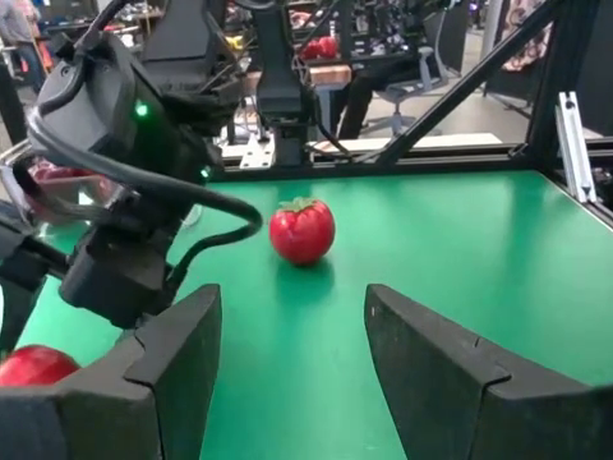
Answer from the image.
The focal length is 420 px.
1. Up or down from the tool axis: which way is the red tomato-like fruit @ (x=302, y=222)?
down
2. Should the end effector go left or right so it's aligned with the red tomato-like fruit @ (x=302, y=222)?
right
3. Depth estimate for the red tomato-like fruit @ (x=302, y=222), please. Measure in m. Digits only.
0.411
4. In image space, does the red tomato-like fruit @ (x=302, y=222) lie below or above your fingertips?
above
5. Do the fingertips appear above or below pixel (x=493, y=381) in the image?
above
